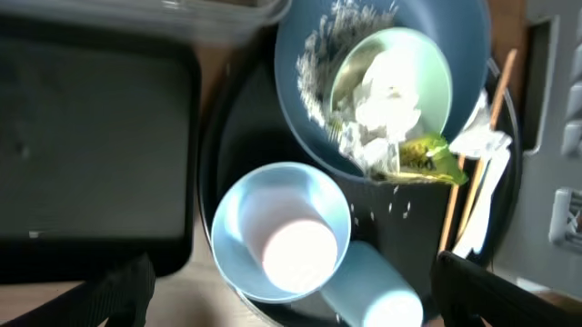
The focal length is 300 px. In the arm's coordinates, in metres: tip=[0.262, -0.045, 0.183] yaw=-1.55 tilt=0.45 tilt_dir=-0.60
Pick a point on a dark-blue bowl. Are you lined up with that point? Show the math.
Dark-blue bowl: at (296, 54)
Where the gripper would land: (241, 189)
Gap right in the image ≈ 0.048 m
Gap up in the image ≈ 0.113 m
Image right, in the arm's axes = (cos(yaw), sin(yaw)) = (cos(-1.55), sin(-1.55)) = (0.021, -1.000)
Image up, in the arm's axes = (-sin(yaw), cos(yaw)) = (1.000, 0.021)
Move = gap right × image right + gap up × image up = 0.048 × (0.021, -1.000) + 0.113 × (1.000, 0.021) = (0.114, -0.046) m
New position = tip + move = (0.262, -0.045) + (0.114, -0.046) = (0.376, -0.091) m
Length of the move = √(0.114² + (-0.046)²) = 0.123 m
Lined up (within 0.02 m)? 0.123 ≥ 0.02, so no
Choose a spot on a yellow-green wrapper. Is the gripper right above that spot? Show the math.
Yellow-green wrapper: at (427, 159)
Where the gripper would land: (241, 189)
Gap right in the image ≈ 0.157 m
Gap up in the image ≈ 0.025 m
Image right, in the arm's axes = (cos(yaw), sin(yaw)) = (cos(-1.55), sin(-1.55)) = (0.021, -1.000)
Image up, in the arm's axes = (-sin(yaw), cos(yaw)) = (1.000, 0.021)
Move = gap right × image right + gap up × image up = 0.157 × (0.021, -1.000) + 0.025 × (1.000, 0.021) = (0.028, -0.156) m
New position = tip + move = (0.262, -0.045) + (0.028, -0.156) = (0.290, -0.201) m
Length of the move = √(0.028² + (-0.156)²) = 0.158 m
Lined up (within 0.02 m)? 0.158 ≥ 0.02, so no
